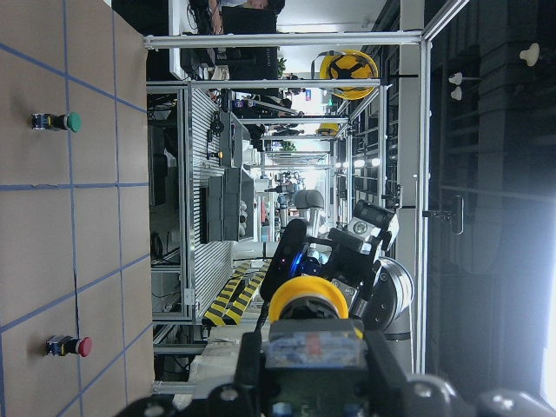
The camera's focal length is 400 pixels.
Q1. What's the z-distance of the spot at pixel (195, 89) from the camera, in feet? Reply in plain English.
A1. Roughly 6.7 feet.

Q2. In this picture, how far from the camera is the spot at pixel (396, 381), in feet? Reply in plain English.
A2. Roughly 0.4 feet.

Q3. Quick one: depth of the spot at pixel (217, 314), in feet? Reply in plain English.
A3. 7.5 feet from the camera.

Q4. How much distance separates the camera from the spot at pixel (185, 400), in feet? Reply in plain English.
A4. Maybe 0.7 feet.

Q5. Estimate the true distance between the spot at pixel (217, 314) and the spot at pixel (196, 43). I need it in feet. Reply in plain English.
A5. ~4.9 feet

